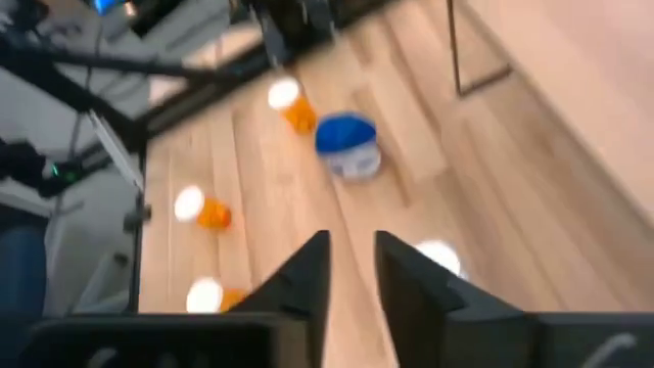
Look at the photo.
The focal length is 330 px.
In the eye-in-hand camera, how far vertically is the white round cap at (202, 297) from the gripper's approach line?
Offset is 0.180 m down.
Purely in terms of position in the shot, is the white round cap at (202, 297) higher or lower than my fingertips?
The white round cap at (202, 297) is lower in the shot.
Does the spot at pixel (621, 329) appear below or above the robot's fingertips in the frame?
The spot at pixel (621, 329) appears below the robot's fingertips in the frame.
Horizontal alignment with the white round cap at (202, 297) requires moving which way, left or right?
Left, judging by the image.
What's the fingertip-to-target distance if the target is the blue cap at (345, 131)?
Roughly 0.242 m.
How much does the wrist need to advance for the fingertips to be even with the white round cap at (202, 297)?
0.195 m forward.
